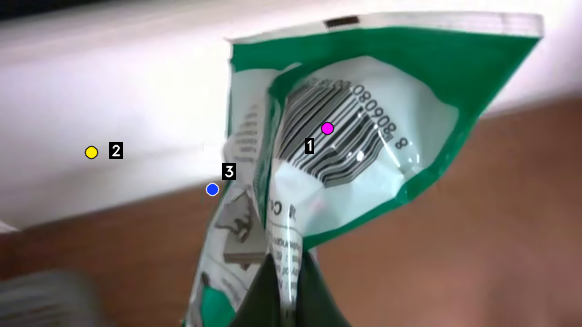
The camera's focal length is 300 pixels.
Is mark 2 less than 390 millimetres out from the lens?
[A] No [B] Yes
A
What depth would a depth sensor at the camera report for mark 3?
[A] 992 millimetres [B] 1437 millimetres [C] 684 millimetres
C
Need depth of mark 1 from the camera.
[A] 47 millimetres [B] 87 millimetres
B
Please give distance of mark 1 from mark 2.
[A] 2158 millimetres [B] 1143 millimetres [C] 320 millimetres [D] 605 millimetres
D
